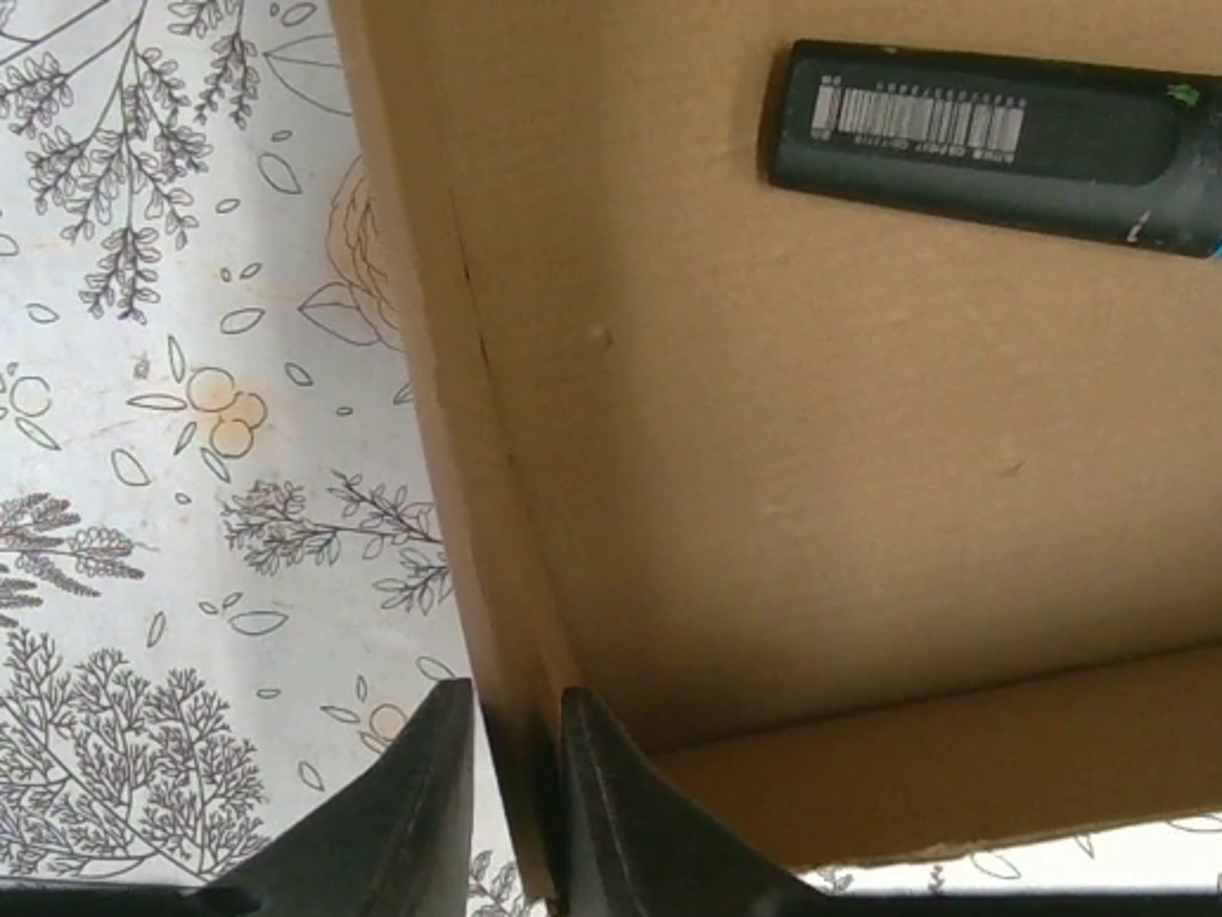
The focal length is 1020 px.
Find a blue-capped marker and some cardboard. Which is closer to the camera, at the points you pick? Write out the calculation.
Blue-capped marker: at (1156, 159), depth ≈ 15.8 cm
Cardboard: at (1010, 531), depth ≈ 18.0 cm
Compare the depths: 15.8 < 18.0
Closer to the camera: blue-capped marker
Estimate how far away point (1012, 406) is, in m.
0.18
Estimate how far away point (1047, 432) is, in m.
0.18
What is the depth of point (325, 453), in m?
0.19
